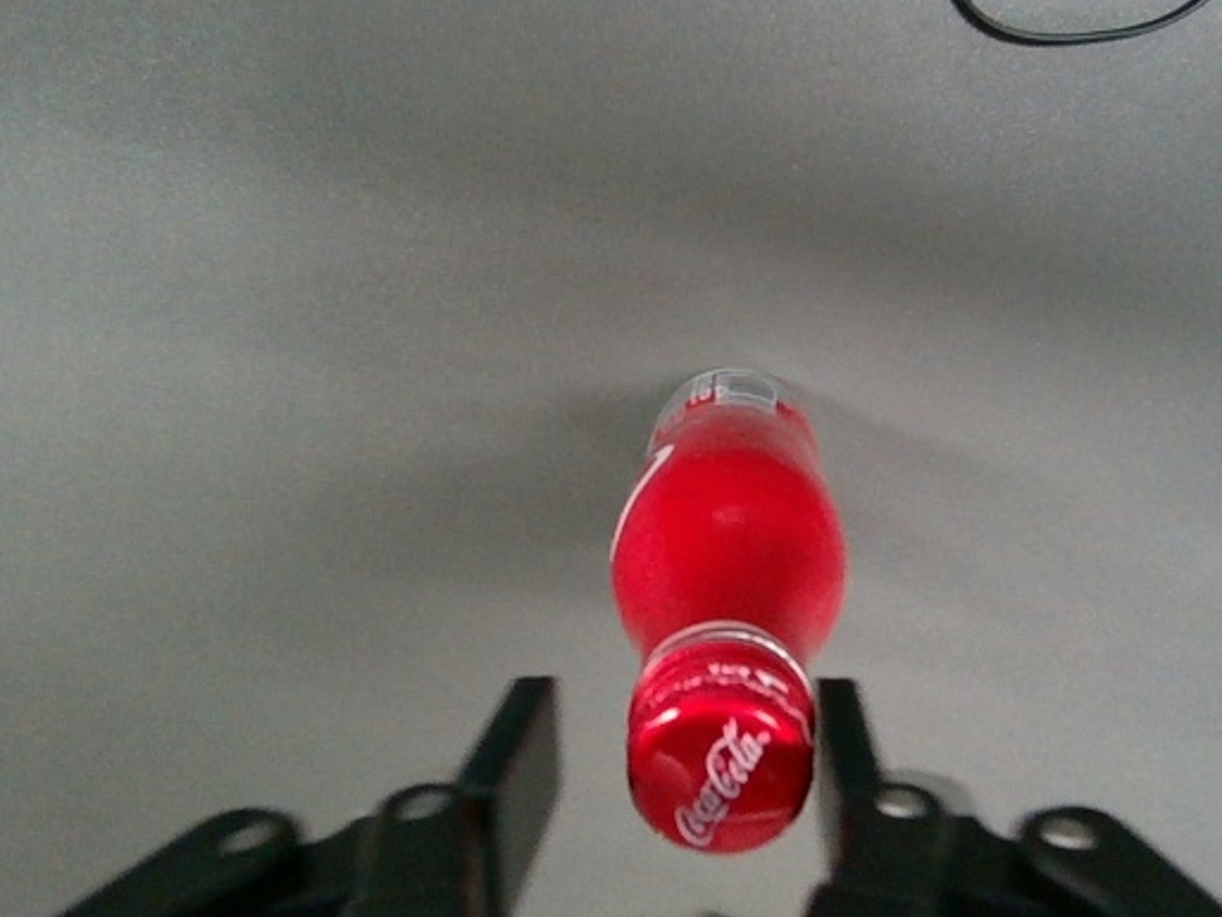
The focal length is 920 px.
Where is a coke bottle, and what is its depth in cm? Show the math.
Position in the image: (727, 553)
Endpoints: (620, 610), (837, 610)
Apparent span = 837 − 620 = 217 px
Physical span ≈ 4.2 cm
Distance = focal length × physical span / apparent span = 920 × 4.2 / 217 = 17.8 cm
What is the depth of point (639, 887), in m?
0.335
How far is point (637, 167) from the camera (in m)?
0.279
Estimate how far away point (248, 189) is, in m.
0.280
